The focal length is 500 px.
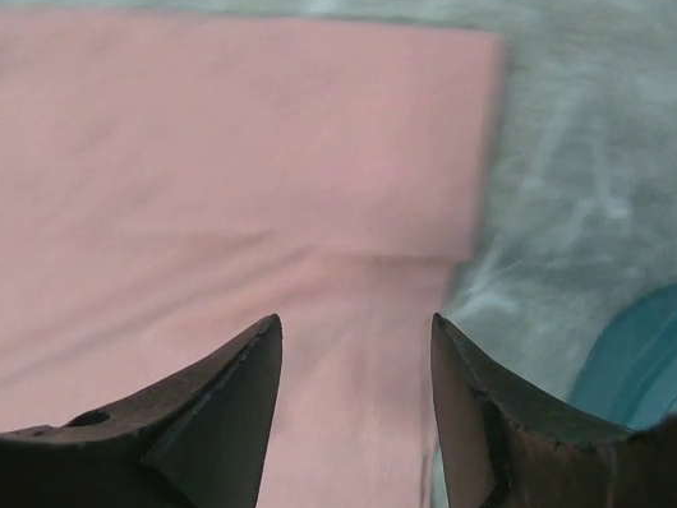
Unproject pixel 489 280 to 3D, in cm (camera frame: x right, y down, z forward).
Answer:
(6.8, 1.2, 22.3)

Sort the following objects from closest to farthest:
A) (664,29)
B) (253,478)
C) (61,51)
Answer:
(253,478), (664,29), (61,51)

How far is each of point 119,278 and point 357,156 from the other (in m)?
0.12

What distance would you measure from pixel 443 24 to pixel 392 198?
0.239ft

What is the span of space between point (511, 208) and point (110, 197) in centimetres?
17.6

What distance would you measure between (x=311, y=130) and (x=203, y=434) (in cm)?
15.5

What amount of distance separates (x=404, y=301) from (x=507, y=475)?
168mm

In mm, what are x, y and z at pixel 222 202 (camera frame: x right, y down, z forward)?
(-50, -23, 224)

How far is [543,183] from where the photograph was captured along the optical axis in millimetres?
212

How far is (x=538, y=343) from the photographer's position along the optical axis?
0.747 feet

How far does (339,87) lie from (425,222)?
68 mm

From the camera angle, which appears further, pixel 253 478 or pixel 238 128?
pixel 238 128

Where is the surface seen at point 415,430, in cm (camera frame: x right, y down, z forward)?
(3.8, 8.7, 24.2)

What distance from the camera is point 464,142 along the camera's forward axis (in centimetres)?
21.1

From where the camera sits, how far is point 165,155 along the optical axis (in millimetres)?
222

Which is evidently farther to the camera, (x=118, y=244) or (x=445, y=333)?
(x=118, y=244)

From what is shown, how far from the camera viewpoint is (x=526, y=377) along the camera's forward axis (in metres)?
0.23

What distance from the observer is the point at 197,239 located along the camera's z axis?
0.751ft

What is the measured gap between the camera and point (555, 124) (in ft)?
0.68

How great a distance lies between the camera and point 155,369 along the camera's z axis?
244 millimetres

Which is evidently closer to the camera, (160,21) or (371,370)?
(160,21)

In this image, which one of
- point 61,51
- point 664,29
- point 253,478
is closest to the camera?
point 253,478

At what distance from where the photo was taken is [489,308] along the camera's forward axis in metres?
0.23
